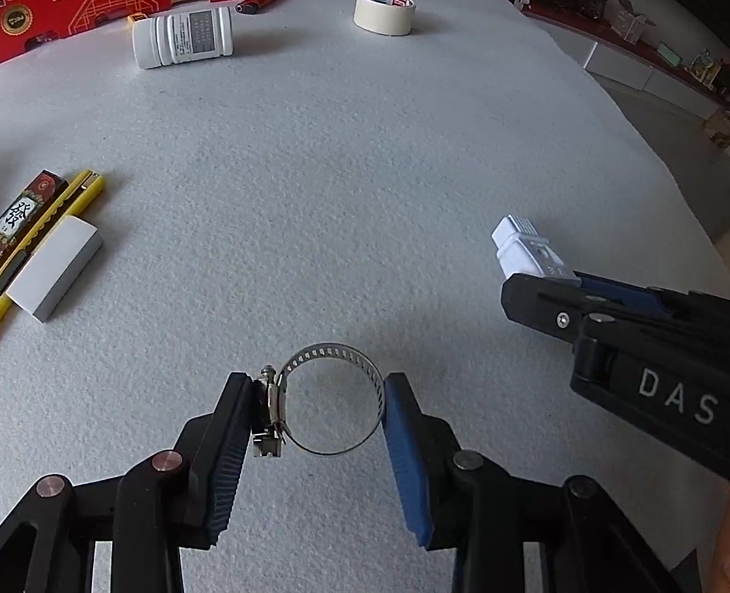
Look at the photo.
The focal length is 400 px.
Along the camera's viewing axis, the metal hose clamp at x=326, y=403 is 14 centimetres out.
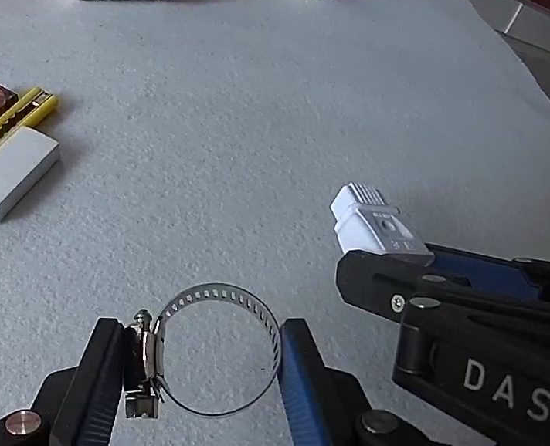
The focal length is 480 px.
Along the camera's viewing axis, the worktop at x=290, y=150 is 26 centimetres out.
